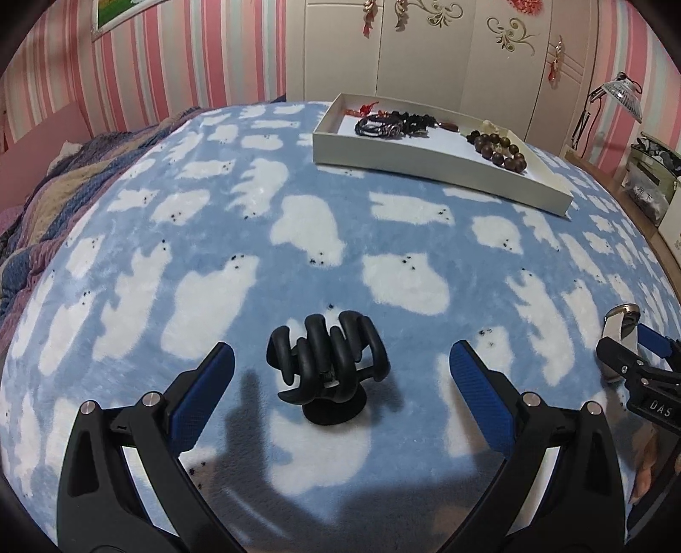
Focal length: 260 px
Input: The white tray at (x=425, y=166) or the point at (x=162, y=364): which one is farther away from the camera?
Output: It's the white tray at (x=425, y=166).
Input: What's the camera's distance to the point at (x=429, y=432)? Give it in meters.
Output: The camera is 0.105m from the point at (x=429, y=432).
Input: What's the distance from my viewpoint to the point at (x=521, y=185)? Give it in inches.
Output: Somewhere near 9.2in.
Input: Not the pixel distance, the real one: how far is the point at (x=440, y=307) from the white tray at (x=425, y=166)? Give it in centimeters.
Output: Somewhere around 16.0cm.
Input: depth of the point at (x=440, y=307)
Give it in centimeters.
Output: Its depth is about 15.5cm.
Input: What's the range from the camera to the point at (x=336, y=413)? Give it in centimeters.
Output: About 10.8cm.
